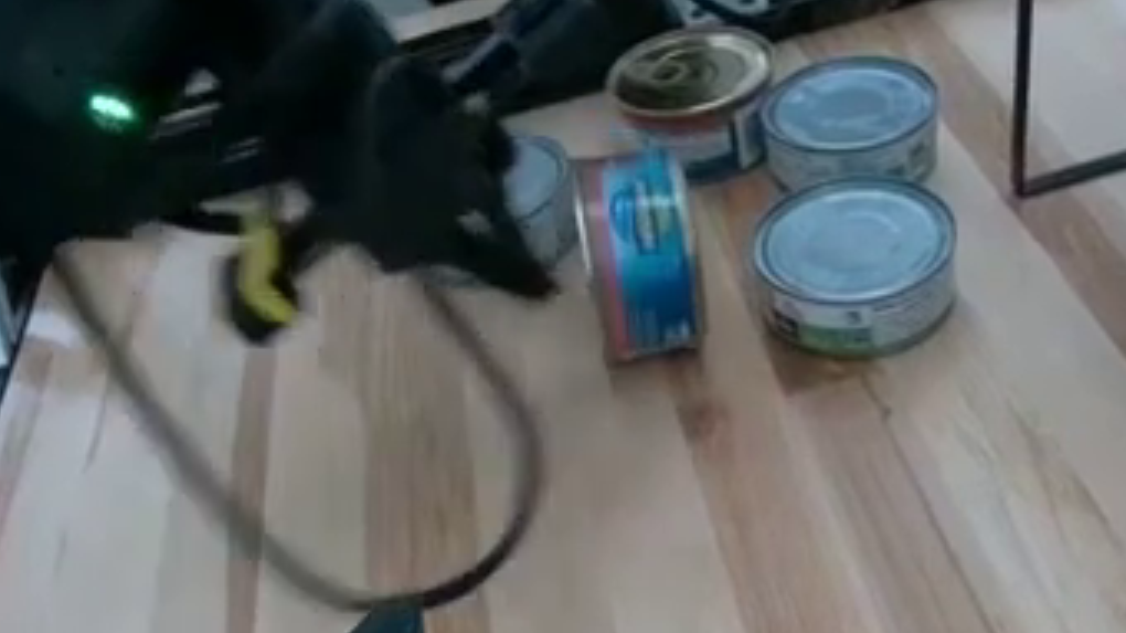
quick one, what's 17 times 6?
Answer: 102
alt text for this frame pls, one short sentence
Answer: A dark robotic device with a looped cable beside several tins on a wooden surface.
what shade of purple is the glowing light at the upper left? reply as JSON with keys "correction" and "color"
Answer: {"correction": "the glowing light isn't purple", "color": "green"}
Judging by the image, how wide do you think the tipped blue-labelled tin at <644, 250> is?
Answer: 0.044 m or so.
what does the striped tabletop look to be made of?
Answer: wood planks or butcher block
